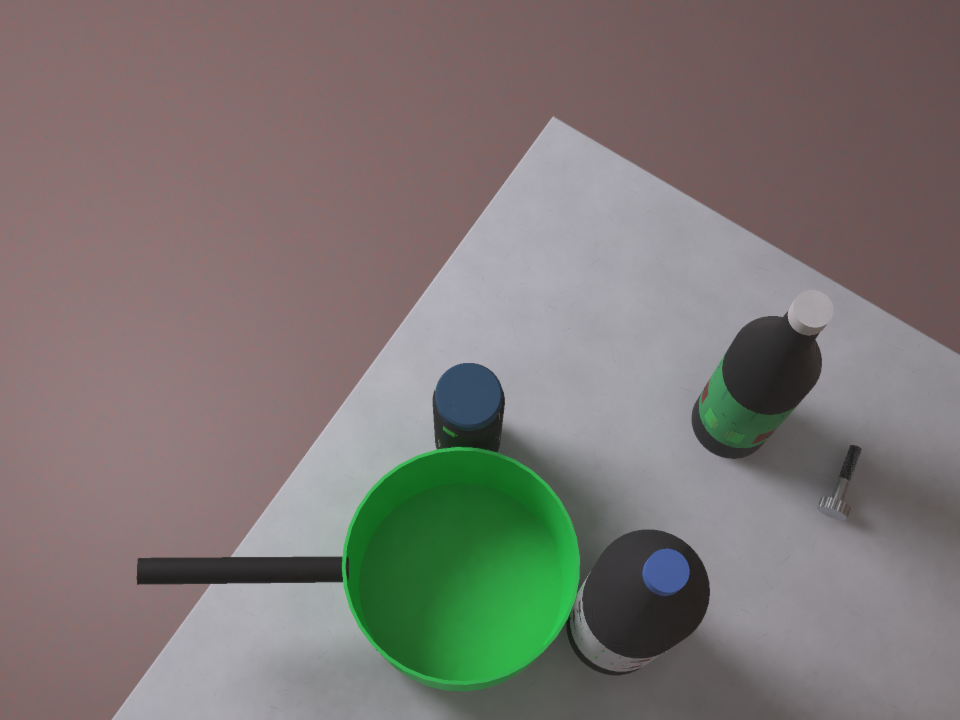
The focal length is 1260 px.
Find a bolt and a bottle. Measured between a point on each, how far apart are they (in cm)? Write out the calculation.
Bolt: at (841, 488), depth ≈ 117.8 cm
Bottle: at (762, 378), depth ≈ 101.7 cm
Offset in the image plane ≈ 15.3 cm
Depth offset = 117.8 - 101.7 = 16.1 cm
Distance = √(offset in the image plane² + depth offset²) = √(15.3² + 16.1²) = 22.2 cm
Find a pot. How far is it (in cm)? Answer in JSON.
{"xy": [437, 568], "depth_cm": 116.4}
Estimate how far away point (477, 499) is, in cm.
118.6
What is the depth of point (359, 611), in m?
1.107
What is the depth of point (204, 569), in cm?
102.9
